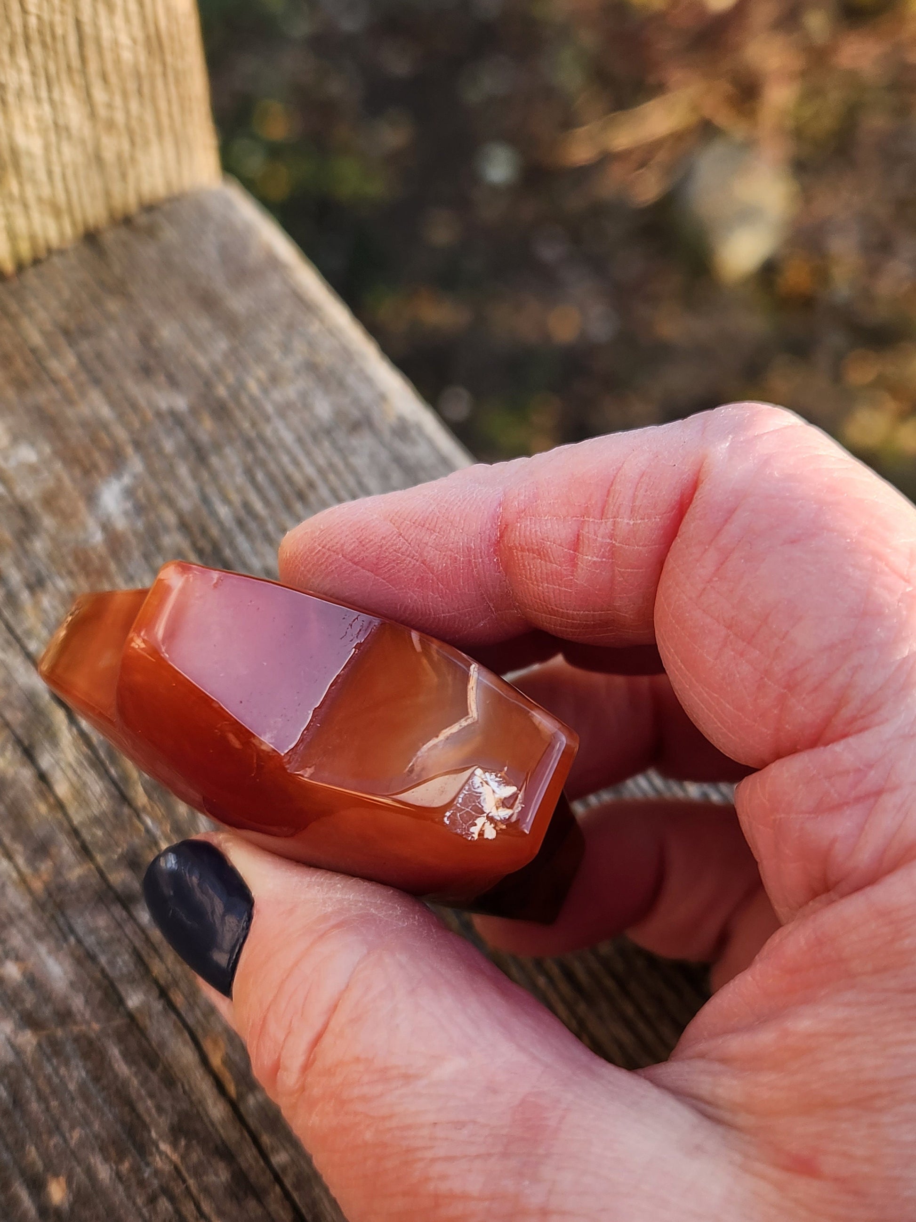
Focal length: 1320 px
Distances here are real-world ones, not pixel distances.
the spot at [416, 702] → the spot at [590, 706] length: 2 in.
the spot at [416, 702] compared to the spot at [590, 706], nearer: The spot at [416, 702].
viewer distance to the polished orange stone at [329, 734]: 5 in.
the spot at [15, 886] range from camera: 6 in.
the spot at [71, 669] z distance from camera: 5 in.
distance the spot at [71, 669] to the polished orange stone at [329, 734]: 1 in.
